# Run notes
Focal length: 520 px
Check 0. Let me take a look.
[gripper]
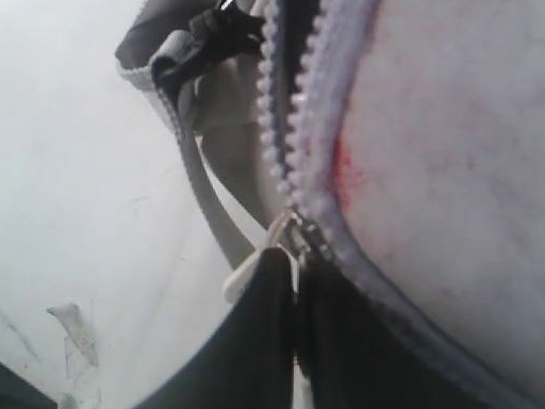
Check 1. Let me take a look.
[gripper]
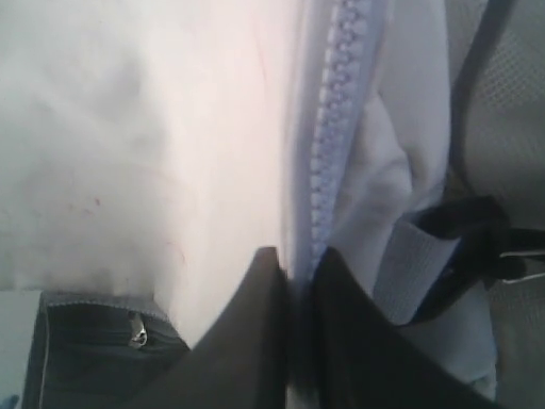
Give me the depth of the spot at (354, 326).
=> roughly 85 mm
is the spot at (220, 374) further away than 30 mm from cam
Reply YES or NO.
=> YES
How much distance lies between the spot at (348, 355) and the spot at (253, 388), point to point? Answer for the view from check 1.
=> roughly 15 mm
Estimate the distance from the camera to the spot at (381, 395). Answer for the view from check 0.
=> roughly 66 mm
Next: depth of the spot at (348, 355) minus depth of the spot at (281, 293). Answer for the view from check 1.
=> roughly -22 mm
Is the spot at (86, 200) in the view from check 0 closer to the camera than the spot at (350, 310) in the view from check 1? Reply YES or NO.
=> NO
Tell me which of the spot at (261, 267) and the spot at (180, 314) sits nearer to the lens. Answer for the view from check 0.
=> the spot at (261, 267)
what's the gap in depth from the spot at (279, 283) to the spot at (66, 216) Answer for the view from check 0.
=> roughly 186 mm
